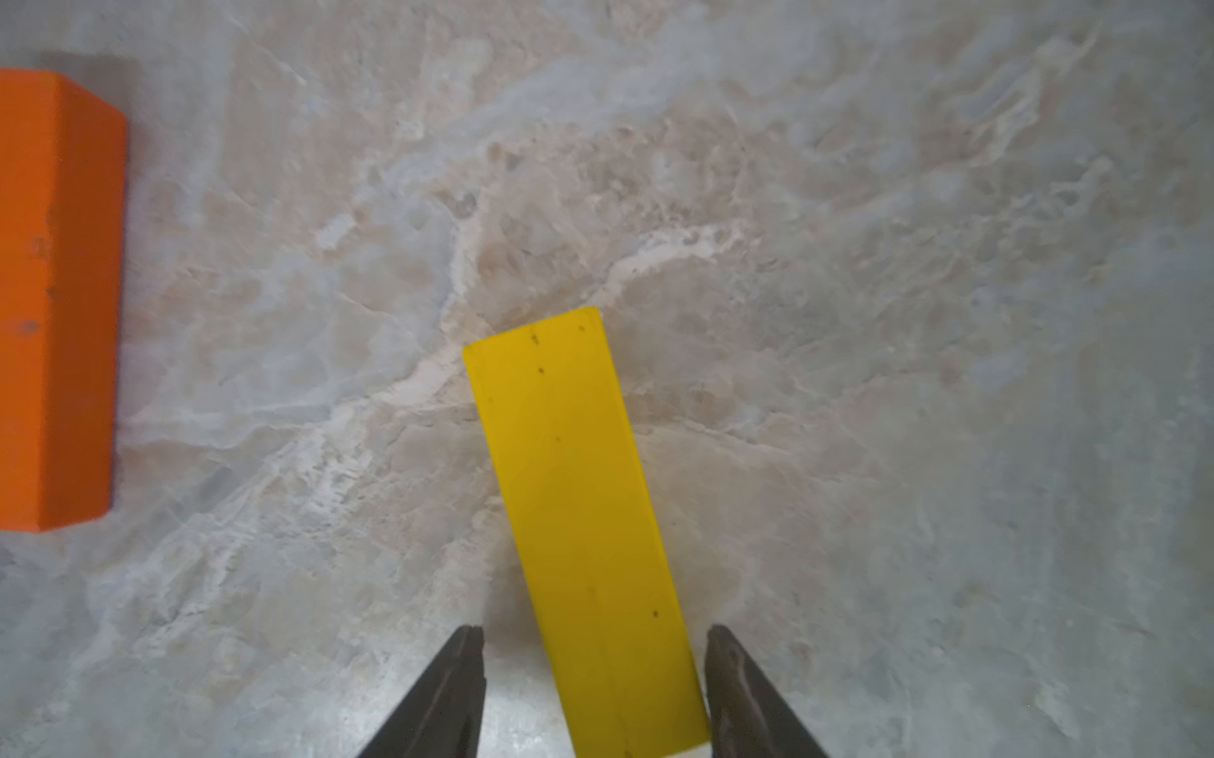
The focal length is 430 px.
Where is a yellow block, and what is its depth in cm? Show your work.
Pixel: (541, 372)
Opposite edges: (521, 560), (655, 523)
Apparent size = sqrt((655 - 521)**2 + (560 - 523)**2) = 139 px
True size ~ 2.9 cm
Depth = focal length * true size / apparent size = 430 * 2.9 / 139 = 9.0 cm
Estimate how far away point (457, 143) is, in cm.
10.3
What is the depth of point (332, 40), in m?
0.103
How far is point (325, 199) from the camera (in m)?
0.103
